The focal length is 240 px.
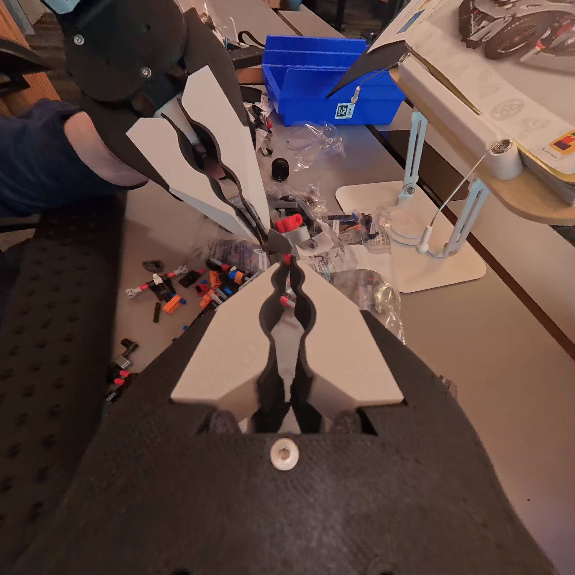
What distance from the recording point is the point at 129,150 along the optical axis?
145 millimetres

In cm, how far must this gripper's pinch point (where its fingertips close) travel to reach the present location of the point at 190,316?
17.5

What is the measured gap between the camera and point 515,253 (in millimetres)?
377

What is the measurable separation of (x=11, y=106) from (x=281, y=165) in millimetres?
565

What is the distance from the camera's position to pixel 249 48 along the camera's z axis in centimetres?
62.8

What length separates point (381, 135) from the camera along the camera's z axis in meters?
0.554

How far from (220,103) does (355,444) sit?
6.93 inches

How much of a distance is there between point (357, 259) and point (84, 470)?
0.272 metres

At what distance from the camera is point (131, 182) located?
0.305 m

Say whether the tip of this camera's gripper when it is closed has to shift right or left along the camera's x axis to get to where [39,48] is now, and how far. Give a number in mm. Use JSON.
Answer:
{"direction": "left", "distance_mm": 2615}

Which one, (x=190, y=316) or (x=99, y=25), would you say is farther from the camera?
(x=190, y=316)

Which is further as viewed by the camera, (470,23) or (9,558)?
(470,23)

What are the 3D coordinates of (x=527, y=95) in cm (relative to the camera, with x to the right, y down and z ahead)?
(18.5, -14.7, 18.6)

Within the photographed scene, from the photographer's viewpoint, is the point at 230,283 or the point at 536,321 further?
the point at 536,321

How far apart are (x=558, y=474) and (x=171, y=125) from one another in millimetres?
425

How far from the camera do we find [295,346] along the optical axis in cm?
26.9

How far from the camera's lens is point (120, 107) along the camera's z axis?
14.4 cm

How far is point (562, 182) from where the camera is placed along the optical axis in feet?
0.505

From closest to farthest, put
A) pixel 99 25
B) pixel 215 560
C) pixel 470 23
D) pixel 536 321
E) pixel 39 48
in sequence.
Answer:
1. pixel 215 560
2. pixel 99 25
3. pixel 470 23
4. pixel 536 321
5. pixel 39 48

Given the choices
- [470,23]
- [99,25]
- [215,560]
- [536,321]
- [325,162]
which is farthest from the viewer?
[325,162]

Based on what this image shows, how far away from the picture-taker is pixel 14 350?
0.224m

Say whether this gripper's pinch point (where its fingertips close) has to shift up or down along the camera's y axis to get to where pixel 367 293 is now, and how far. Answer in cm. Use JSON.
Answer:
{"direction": "down", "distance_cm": 2.2}

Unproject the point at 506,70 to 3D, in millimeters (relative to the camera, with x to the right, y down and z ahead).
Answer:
(181, -180, 200)

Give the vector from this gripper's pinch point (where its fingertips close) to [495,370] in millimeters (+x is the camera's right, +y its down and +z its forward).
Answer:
(235, 109, 120)

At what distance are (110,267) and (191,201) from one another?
0.208 meters

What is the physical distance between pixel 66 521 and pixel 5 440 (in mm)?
241

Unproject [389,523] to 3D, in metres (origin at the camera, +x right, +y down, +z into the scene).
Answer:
(0.017, 0.040, 0.041)
